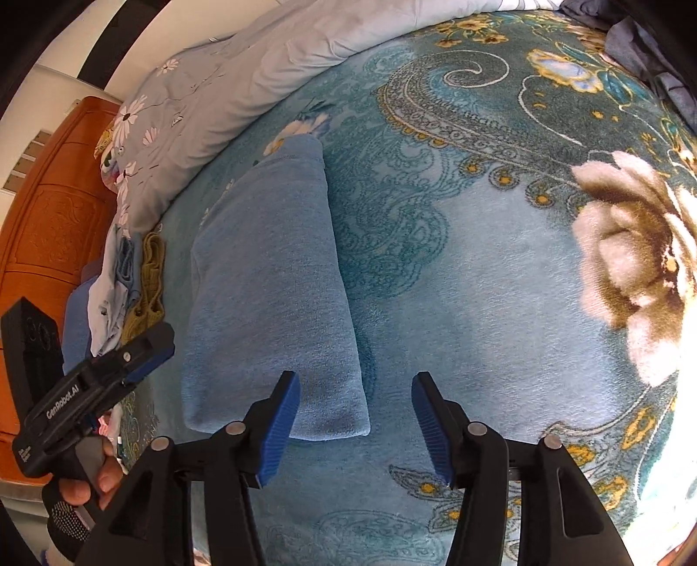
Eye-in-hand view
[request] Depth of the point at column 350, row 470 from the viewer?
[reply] 15 centimeters
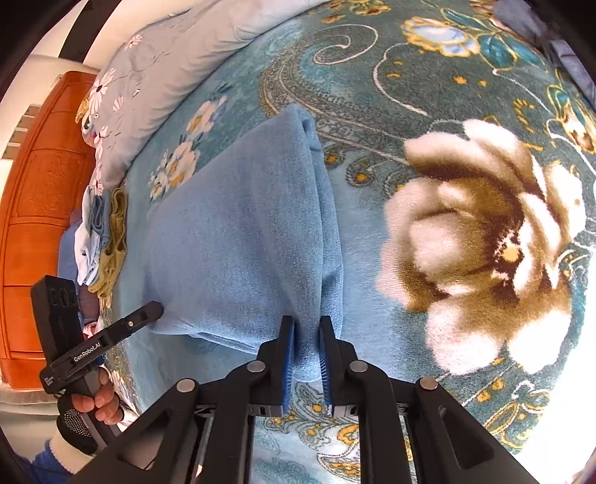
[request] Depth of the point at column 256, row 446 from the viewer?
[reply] 19 centimeters
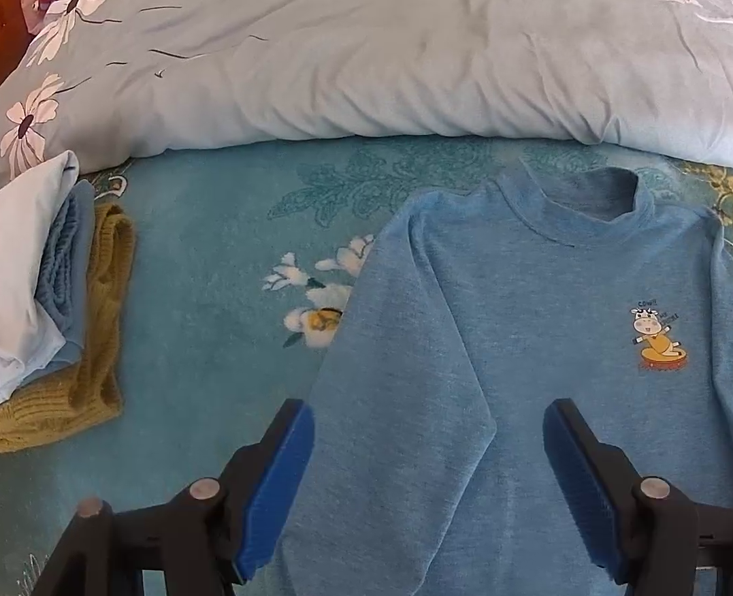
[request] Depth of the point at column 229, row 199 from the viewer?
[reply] 36 centimeters
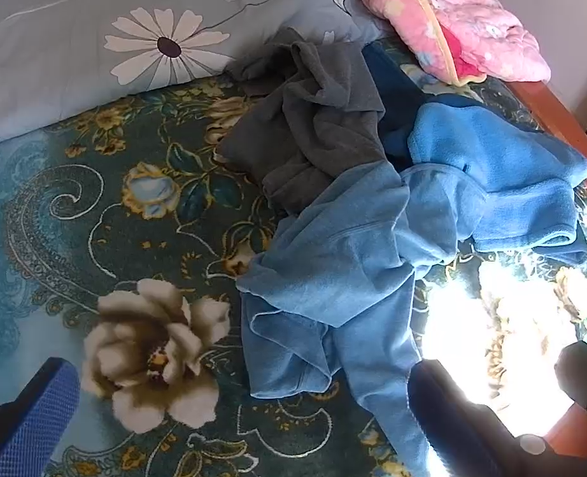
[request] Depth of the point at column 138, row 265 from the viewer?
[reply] 42 centimeters
